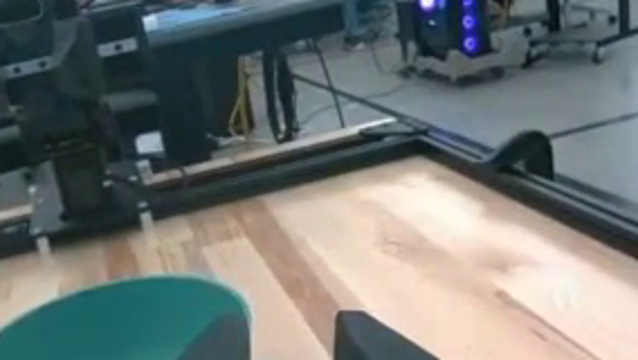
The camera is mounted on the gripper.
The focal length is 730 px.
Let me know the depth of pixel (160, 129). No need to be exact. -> Estimated at 117cm.
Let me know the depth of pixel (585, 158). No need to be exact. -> Estimated at 324cm.
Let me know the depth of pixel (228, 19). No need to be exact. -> Estimated at 123cm.
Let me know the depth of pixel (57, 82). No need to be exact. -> Estimated at 58cm.
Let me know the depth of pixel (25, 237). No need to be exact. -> Estimated at 71cm.
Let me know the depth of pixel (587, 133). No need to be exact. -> Estimated at 356cm.
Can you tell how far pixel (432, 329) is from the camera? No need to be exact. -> The camera is 47cm from pixel (432, 329).
